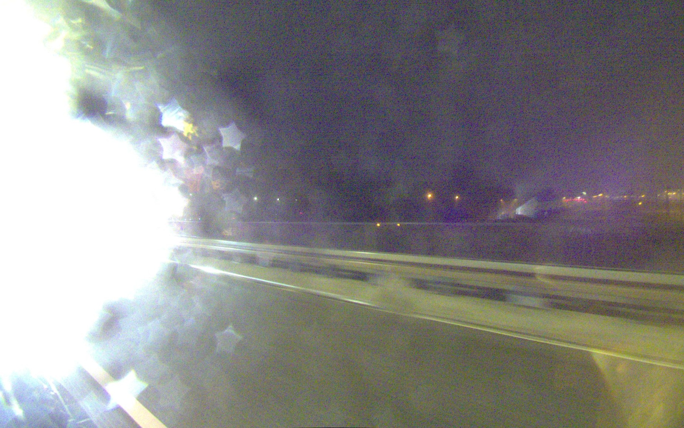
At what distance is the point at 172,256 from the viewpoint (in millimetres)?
13433

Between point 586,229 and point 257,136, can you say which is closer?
point 257,136

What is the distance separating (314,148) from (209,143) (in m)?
0.88

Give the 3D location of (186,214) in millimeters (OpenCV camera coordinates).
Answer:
(-27085, 233, 64118)

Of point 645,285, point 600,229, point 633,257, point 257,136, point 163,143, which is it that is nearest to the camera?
point 257,136

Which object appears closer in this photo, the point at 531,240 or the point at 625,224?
the point at 625,224

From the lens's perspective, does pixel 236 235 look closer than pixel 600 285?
No

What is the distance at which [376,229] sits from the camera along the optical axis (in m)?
10.3

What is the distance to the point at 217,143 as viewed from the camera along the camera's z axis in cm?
283

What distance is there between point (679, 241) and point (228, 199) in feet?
260

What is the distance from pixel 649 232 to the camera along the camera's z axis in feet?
20.5

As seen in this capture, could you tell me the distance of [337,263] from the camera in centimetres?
721

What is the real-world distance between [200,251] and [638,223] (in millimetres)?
11882

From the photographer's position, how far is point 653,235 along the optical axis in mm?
6219

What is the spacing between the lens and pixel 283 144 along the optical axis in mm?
2444

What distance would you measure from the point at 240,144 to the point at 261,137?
0.53 feet

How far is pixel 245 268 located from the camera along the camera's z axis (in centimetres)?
999

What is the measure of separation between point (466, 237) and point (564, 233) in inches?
80.9

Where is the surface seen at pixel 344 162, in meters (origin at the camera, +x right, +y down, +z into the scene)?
(0.05, -0.33, 2.40)

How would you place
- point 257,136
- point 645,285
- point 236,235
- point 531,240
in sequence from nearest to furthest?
point 257,136, point 645,285, point 531,240, point 236,235

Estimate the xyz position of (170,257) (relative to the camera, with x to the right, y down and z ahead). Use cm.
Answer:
(-627, 163, 1343)

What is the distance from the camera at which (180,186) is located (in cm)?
7669

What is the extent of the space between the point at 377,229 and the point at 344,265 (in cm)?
329
